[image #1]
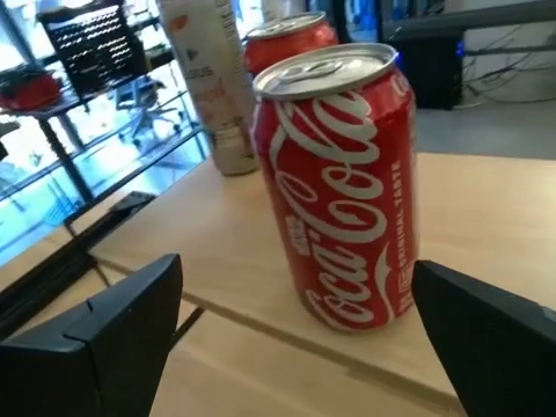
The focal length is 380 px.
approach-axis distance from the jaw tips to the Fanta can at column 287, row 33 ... 16 cm
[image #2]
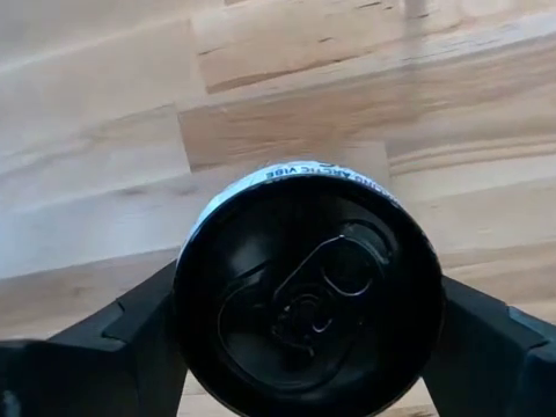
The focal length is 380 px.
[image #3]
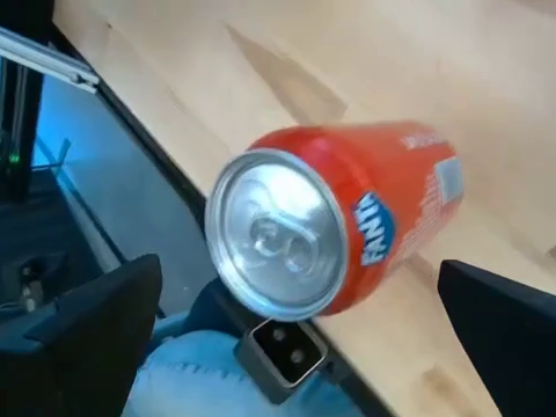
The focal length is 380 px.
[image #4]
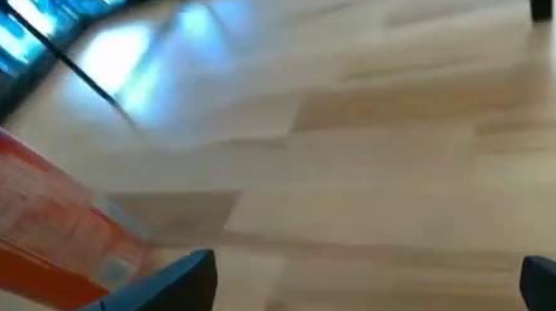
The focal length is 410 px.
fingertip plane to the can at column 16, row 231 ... 7 cm
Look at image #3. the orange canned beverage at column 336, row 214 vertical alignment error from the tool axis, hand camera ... Up 2 cm
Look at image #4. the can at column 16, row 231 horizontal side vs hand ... Left
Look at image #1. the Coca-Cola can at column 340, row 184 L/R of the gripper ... Right
